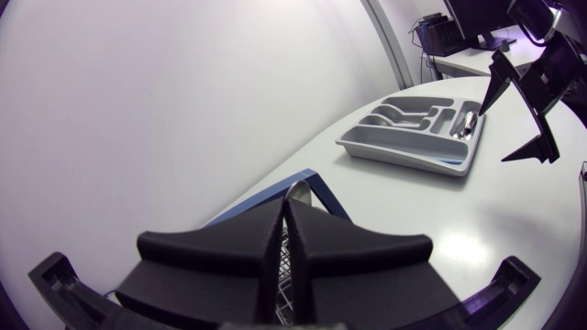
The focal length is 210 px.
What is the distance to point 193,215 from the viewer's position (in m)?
0.631

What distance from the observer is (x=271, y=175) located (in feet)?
2.323

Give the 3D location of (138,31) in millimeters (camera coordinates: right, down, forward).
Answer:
(-477, -386, 472)

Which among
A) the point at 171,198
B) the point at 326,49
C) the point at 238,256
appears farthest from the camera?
the point at 326,49

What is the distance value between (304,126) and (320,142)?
0.108 metres

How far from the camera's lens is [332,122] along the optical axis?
888mm

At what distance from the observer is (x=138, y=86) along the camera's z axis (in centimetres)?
50.6

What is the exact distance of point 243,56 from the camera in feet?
2.196

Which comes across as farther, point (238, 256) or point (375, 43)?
point (375, 43)

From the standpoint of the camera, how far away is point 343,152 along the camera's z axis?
1.959ft

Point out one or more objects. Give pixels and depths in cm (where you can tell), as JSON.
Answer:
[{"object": "thin silver utensil", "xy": [300, 192]}, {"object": "blue handle", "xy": [259, 198], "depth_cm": 15.6}]

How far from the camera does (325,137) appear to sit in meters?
0.766

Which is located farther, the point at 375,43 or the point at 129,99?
the point at 375,43

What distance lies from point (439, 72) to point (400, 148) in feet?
3.460

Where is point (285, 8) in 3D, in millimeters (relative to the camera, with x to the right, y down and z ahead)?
(4, -591, 727)

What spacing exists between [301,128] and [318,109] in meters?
0.120

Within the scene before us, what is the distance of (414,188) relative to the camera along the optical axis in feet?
1.104

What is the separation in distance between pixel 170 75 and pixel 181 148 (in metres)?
0.238
